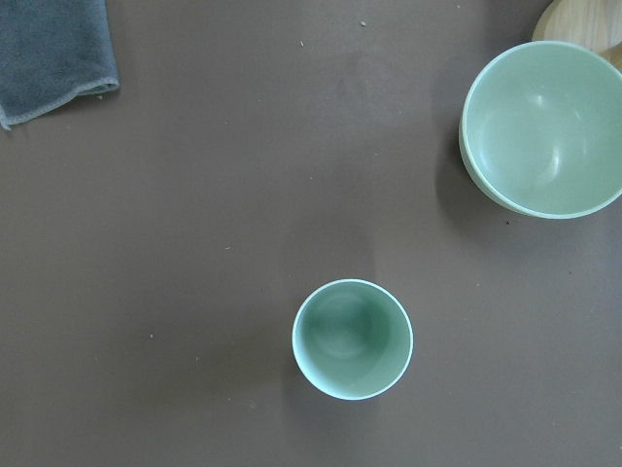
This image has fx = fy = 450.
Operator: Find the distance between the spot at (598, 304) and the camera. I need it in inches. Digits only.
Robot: 14.6
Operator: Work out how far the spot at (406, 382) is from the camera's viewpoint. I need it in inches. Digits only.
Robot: 14.4
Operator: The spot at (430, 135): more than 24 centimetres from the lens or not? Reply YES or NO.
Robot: YES
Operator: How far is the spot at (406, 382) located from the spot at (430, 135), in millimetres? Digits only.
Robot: 208
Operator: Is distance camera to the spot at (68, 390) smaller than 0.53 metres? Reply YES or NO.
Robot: YES
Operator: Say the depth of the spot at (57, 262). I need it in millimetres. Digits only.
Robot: 376
